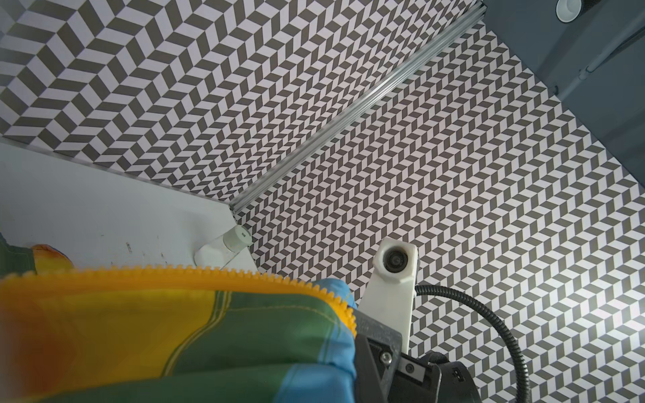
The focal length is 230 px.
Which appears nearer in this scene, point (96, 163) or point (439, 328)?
point (96, 163)

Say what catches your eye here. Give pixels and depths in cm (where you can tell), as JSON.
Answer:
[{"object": "orange-yellow zipper strip", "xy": [209, 276], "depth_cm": 9.5}, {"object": "striped cloth", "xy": [175, 331]}]

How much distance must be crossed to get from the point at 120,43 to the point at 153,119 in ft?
0.410

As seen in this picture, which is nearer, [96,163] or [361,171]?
[96,163]

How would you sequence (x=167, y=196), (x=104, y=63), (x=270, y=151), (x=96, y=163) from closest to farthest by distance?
(x=104, y=63), (x=96, y=163), (x=167, y=196), (x=270, y=151)

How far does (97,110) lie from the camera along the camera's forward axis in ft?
1.226

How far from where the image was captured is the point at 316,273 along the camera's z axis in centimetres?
67.8

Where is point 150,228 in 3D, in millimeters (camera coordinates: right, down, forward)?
(-397, 18, 456)

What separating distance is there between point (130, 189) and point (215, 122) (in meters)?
0.224

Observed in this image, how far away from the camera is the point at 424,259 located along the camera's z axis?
23.63 inches

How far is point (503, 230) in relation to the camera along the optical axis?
1.834 ft

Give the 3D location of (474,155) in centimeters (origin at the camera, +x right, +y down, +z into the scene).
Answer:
(33.4, -15.9, 59.2)

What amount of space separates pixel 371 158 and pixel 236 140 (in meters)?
0.364

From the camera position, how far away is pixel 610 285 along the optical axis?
49.9 centimetres

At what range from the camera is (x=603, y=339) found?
0.495 meters

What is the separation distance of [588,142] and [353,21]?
1.942 ft

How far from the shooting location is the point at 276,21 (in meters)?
0.400

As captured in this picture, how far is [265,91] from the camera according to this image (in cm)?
49.9
